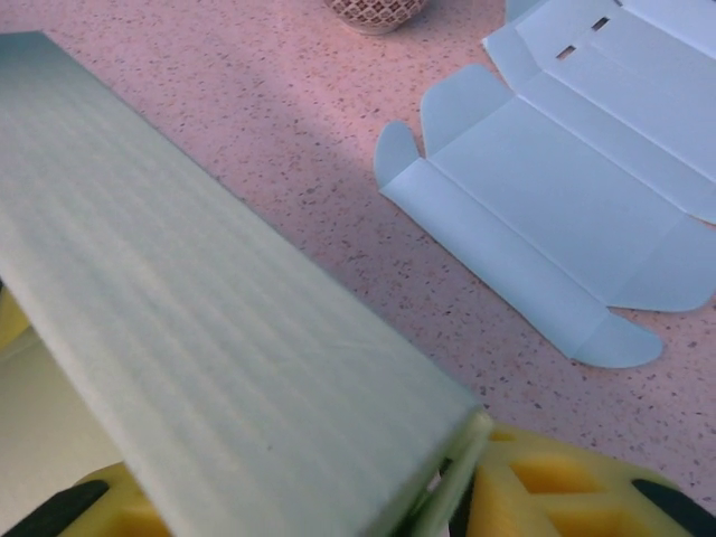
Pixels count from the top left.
> From the viewpoint of this shot, is point x=488, y=303 under 10 centimetres away? Answer yes or no.
No
> Depth to point x=231, y=374, please. Report lengths in cm.
5.7 centimetres
> Any idea how far point x=231, y=374 is from point x=580, y=422 (cm)?
21.4 centimetres
> How far is point x=578, y=123 from where the picture was taken (cm)?
31.3 centimetres
